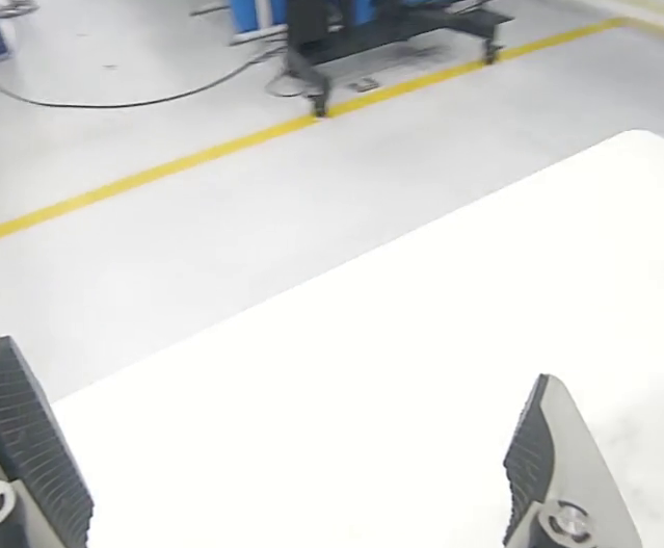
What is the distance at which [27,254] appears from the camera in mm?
1686

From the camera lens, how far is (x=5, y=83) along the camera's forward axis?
2.825 metres

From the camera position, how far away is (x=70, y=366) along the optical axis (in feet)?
4.342

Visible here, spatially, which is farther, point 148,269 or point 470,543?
point 148,269

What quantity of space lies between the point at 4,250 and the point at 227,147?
3.115ft

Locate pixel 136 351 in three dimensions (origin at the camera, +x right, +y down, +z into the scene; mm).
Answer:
(-547, 214, 1346)

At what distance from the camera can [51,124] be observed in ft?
7.897

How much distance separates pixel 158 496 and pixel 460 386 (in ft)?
0.839

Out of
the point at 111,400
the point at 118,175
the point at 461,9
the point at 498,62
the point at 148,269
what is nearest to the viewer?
the point at 111,400

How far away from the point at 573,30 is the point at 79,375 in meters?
2.989

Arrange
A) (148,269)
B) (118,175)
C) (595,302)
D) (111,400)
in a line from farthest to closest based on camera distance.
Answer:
(118,175)
(148,269)
(595,302)
(111,400)

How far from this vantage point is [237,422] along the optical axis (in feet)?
1.264

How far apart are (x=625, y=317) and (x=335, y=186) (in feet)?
4.926

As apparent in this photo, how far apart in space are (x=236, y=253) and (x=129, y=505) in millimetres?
1343

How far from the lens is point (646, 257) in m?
0.523

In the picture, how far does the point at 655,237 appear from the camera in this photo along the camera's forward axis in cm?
54.7

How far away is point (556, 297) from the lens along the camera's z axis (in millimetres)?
483

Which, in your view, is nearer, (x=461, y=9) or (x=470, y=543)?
(x=470, y=543)

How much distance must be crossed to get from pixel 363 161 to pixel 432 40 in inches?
47.44

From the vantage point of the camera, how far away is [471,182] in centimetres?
189.1

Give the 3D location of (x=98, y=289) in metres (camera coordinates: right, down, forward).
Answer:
(-0.745, 0.045, 1.547)

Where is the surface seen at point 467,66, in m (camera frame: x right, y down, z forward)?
(0.644, -0.986, 2.592)

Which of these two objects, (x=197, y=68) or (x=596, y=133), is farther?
(x=197, y=68)
